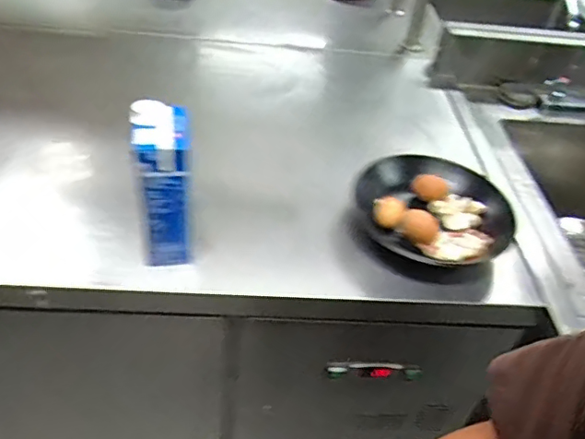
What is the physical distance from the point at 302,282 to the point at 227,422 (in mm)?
398

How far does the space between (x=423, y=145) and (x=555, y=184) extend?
1.898ft

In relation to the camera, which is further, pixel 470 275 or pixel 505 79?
pixel 505 79

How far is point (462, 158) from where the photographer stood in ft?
3.544

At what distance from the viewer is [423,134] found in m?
1.076

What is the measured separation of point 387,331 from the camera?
2.612 feet

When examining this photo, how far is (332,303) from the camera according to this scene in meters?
0.741

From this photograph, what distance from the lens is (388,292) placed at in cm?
75.4

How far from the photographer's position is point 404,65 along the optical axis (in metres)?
1.238

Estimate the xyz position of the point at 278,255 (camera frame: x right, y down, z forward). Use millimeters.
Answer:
(-20, 51, 792)

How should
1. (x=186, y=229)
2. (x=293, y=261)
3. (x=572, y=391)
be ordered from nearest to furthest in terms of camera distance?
(x=572, y=391)
(x=186, y=229)
(x=293, y=261)

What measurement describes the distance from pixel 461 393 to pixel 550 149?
0.698m

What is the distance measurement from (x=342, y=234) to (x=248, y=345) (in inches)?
8.84

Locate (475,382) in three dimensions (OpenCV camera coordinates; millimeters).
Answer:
(293, 260, 888)

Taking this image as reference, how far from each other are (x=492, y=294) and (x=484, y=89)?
66.0cm

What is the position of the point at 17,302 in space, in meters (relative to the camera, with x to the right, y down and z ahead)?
(-0.361, 0.110, 0.730)

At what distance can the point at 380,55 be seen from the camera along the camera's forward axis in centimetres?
128.5

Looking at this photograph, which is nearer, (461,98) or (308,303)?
(308,303)

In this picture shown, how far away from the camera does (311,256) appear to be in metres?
0.785

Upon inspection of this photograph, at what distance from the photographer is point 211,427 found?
103.8cm

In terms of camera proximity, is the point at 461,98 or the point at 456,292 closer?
the point at 456,292

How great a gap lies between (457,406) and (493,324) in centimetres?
22.7

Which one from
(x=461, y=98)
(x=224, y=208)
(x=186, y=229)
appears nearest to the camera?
(x=186, y=229)
